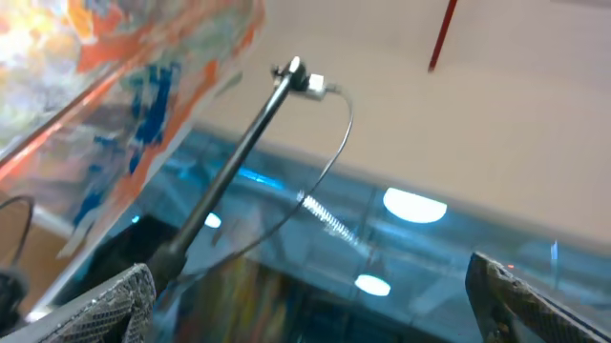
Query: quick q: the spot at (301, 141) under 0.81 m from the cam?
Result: No
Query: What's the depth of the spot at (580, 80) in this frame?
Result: 1580 mm
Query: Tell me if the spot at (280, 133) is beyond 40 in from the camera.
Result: Yes
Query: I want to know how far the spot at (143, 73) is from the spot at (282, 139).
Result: 681 mm
